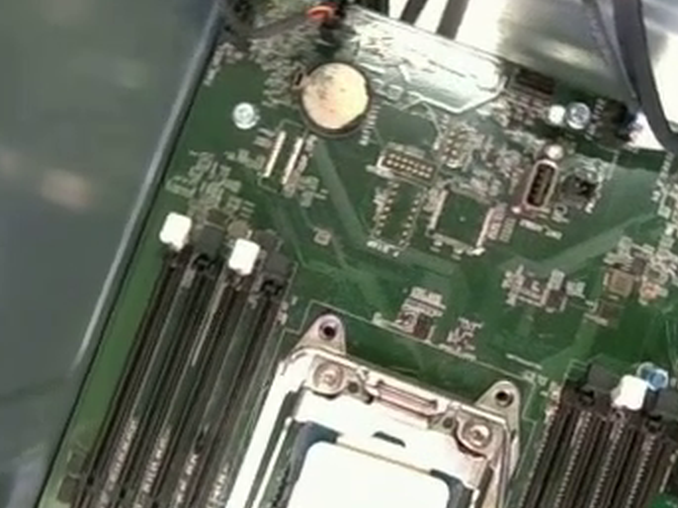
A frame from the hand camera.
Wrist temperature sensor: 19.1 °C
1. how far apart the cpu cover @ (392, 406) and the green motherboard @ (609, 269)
The distance of the cpu cover @ (392, 406) from the green motherboard @ (609, 269) is about 7.7 centimeters.
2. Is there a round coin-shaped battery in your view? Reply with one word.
Yes
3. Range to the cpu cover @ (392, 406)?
The cpu cover @ (392, 406) lies at roughly 22.7 centimeters from the camera.
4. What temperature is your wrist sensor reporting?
19.1 °C
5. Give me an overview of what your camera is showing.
A green circuit board fills most of the view, with a metal-framed processor socket at the bottom and long dark memory slots on either side of it. A round, coin-shaped battery sits near the top left among many small components. Dark cables run across the top, and a blurry grey surface is visible along the left.
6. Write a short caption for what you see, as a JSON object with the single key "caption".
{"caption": "A green computer motherboard with a metal-framed processor socket and dark memory slots"}
